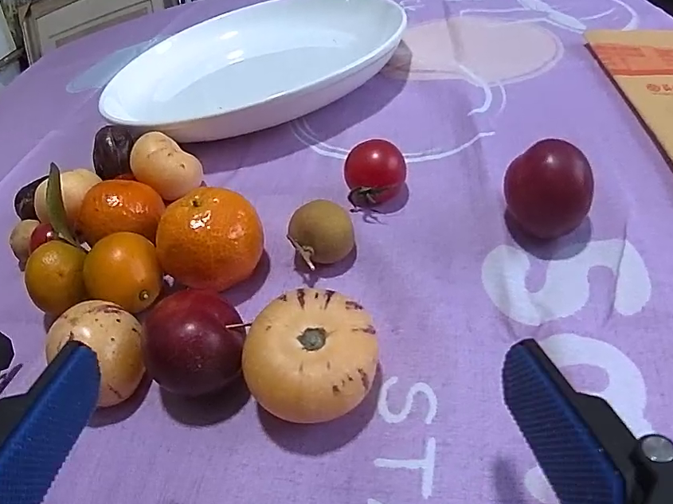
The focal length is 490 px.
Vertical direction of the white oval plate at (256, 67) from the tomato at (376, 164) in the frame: up
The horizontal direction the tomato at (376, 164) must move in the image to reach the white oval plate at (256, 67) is left.
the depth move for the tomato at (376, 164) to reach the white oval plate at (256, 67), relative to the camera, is farther
